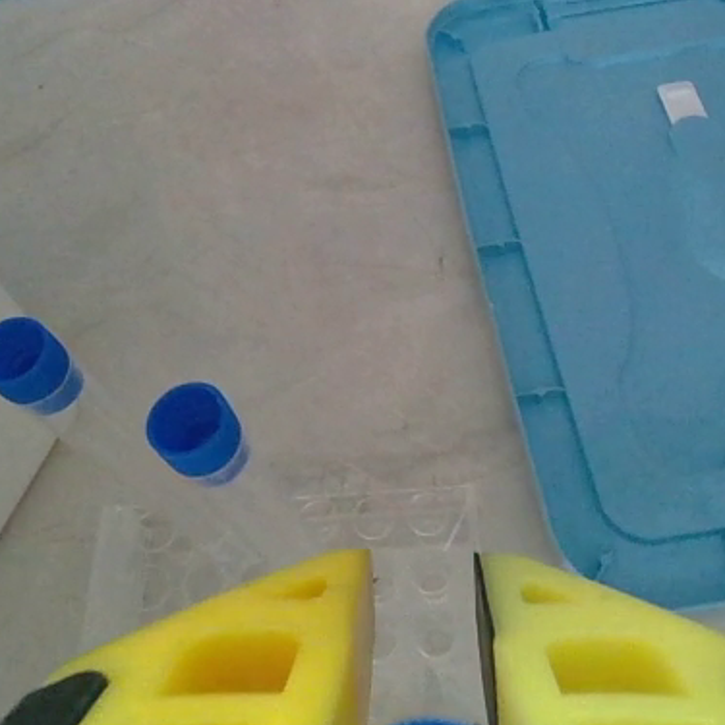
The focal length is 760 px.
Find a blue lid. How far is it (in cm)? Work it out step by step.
Position in the image: (22, 360)
Edges: (1, 394), (55, 339)
Apparent size = sqrt((55 - 1)**2 + (394 - 339)**2) = 77 px
Physical size ~ 1.5 cm
Depth = focal length * physical size / apparent size = 760 * 1.5 / 77 = 14.8 cm
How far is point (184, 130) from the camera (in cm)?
41.0
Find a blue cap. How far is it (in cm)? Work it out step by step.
Position in the image: (194, 428)
Edges: (162, 396), (237, 471)
Apparent size = sqrt((237 - 162)**2 + (471 - 396)**2) = 106 px
Physical size ~ 2.0 cm
Depth = focal length * physical size / apparent size = 760 * 2.0 / 106 = 14.3 cm
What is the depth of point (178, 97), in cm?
42.3
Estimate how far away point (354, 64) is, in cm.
42.8
